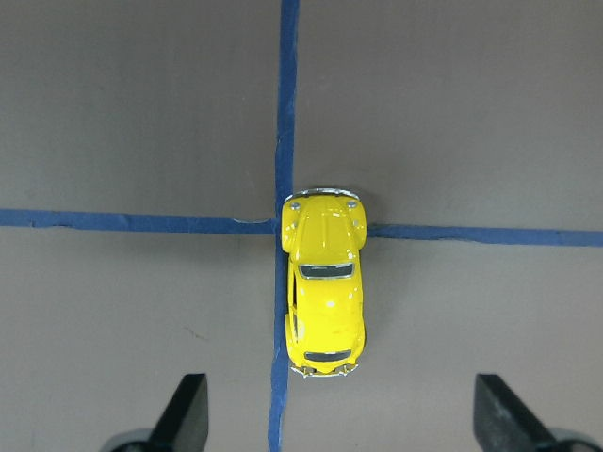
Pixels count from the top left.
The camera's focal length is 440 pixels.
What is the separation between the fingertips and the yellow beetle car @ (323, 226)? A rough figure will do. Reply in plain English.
The yellow beetle car is 0.09 m away.
